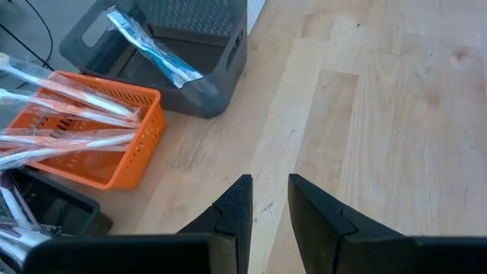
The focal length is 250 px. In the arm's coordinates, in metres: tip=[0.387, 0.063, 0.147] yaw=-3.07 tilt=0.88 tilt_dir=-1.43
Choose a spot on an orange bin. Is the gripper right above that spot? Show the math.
Orange bin: at (134, 144)
Spot straight below the gripper: (269, 236)
Gap right in the image ≈ -0.129 m
Gap up in the image ≈ 0.078 m
Image right, in the arm's axes = (cos(yaw), sin(yaw)) = (cos(-3.07), sin(-3.07)) = (-0.997, -0.072)
Image up, in the arm's axes = (-sin(yaw), cos(yaw)) = (0.072, -0.997)
Move = gap right · image right + gap up · image up = -0.129 · (-0.997, -0.072) + 0.078 · (0.072, -0.997) = (0.134, -0.068) m
New position = tip + move = (0.387, 0.063) + (0.134, -0.068) = (0.521, -0.005) m
Distance to move = √(0.134² + (-0.068)²) = 0.150 m
Lined up (within 0.02 m)? 0.150 ≥ 0.02, so no
